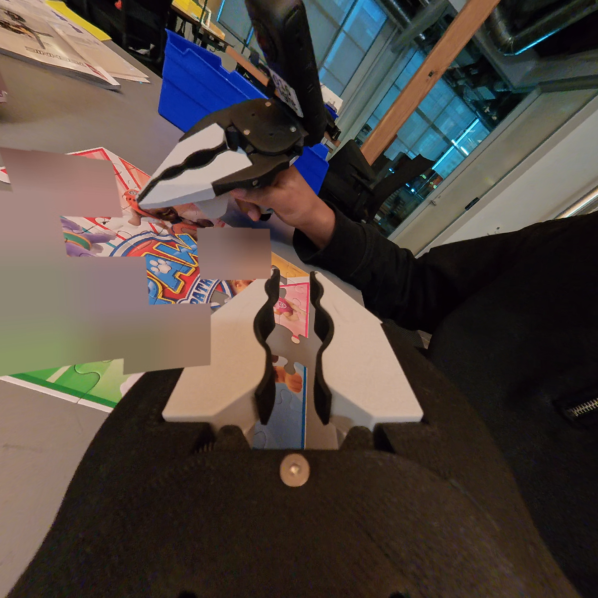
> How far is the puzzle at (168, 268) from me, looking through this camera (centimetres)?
Around 20.3 cm.
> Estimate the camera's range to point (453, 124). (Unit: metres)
Around 4.604 m.
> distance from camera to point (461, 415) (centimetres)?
Around 6.4 cm.
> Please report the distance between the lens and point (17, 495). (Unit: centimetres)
Around 9.2 cm.
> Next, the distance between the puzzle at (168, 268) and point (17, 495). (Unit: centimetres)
Around 14.7 cm.
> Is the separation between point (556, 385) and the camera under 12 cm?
No.
